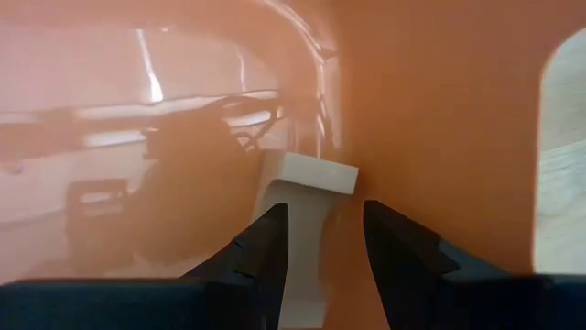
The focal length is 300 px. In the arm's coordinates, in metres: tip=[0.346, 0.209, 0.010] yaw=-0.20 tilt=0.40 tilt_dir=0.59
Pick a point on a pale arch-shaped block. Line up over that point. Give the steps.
Pale arch-shaped block: at (307, 196)
Going straight down, the gripper lands at: (315, 214)
Offset right in the image ≈ -0.004 m
Offset up in the image ≈ 0.007 m
Image right, in the arm's axes = (cos(yaw), sin(yaw)) = (cos(-0.20), sin(-0.20)) = (0.980, -0.199)
Image up, in the arm's axes = (-sin(yaw), cos(yaw)) = (0.199, 0.980)
Move = offset right × image right + offset up × image up = -0.004 × (0.980, -0.199) + 0.007 × (0.199, 0.980) = (-0.003, 0.008) m
Goal = tip + move = (0.346, 0.209) + (-0.003, 0.008) = (0.343, 0.217) m
Length of the move = √((-0.003)² + 0.008²) = 0.009 m
Lined up before moving (within 0.02 m)? 0.009 < 0.02, so yes
